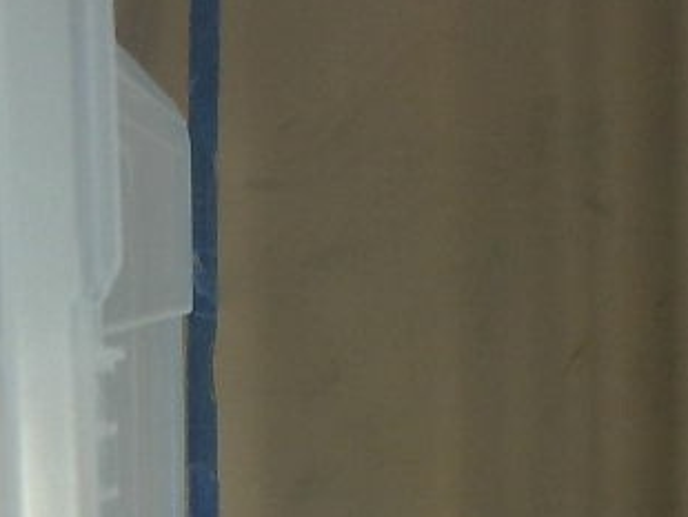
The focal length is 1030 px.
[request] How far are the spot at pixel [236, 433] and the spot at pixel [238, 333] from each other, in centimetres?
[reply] 3.3 centimetres
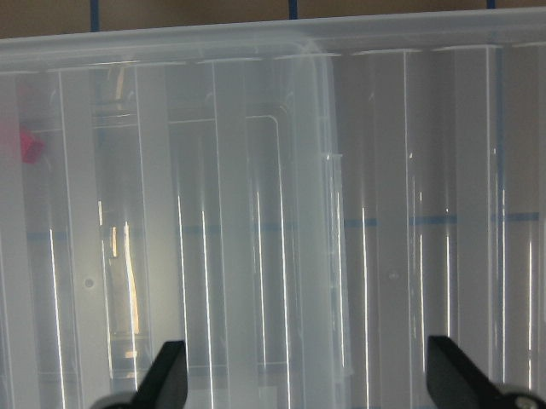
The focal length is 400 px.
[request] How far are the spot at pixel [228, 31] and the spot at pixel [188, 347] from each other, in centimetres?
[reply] 34.3 centimetres
